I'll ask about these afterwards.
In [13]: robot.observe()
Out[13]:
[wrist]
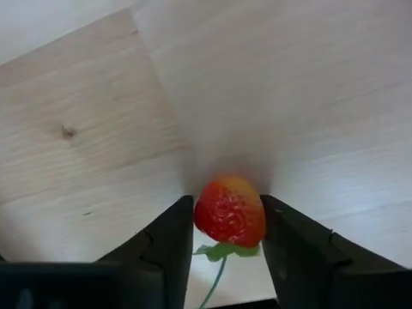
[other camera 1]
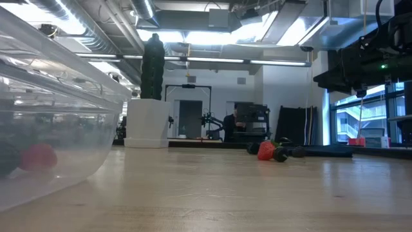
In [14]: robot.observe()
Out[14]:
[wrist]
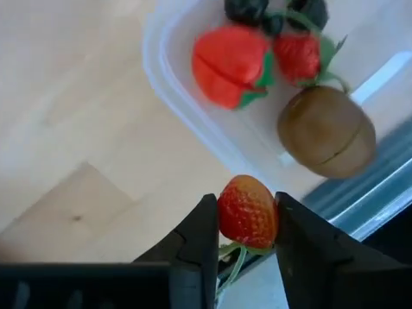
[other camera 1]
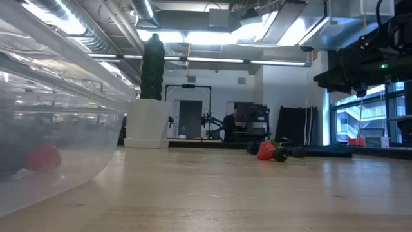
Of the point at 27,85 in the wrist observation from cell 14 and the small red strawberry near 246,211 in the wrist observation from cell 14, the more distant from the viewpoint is the point at 27,85 in the wrist observation from cell 14.
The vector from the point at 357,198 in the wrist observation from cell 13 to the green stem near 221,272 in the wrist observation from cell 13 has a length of 6.9 cm.
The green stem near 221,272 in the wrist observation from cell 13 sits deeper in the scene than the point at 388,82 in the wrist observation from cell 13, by 4.7 cm.
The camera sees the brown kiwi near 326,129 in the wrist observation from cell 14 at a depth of 16.6 cm.
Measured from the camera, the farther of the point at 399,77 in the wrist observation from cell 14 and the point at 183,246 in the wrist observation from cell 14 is the point at 399,77 in the wrist observation from cell 14.
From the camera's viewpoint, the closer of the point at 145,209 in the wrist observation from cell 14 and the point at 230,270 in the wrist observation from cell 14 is the point at 145,209 in the wrist observation from cell 14.
